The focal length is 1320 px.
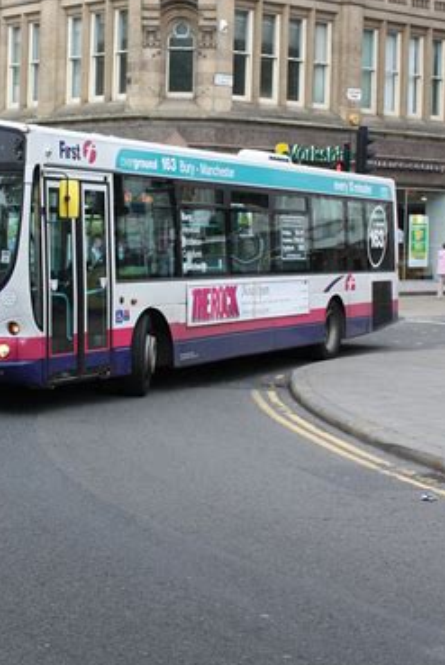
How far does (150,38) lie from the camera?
123ft

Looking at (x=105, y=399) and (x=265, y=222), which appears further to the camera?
(x=265, y=222)

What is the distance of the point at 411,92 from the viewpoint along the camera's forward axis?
144 ft

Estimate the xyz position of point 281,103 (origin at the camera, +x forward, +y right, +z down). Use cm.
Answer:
(3977, 181, -694)

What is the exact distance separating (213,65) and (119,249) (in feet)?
76.5

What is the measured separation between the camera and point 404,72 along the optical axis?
43.6 metres

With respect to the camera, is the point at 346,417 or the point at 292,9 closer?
the point at 346,417

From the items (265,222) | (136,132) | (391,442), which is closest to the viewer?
(391,442)

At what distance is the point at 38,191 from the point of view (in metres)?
13.8

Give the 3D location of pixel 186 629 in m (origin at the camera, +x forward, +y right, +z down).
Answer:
(6.27, -0.17, 1.39)

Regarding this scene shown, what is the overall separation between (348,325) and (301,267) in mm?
2422

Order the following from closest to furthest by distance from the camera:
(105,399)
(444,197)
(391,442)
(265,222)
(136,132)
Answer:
(391,442), (105,399), (265,222), (136,132), (444,197)

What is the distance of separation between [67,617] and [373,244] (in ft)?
56.3

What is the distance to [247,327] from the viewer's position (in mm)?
18484

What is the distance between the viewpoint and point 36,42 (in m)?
42.0

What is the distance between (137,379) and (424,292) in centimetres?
2873

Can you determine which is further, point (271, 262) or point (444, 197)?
point (444, 197)

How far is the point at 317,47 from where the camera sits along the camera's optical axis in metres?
41.1

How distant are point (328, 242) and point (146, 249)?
5.87 metres

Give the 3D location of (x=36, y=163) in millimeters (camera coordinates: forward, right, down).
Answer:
(13817, -1967, -1794)

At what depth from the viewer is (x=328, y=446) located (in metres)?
12.5

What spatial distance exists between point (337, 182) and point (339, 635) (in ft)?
52.0

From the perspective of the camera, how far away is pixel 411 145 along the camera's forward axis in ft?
142
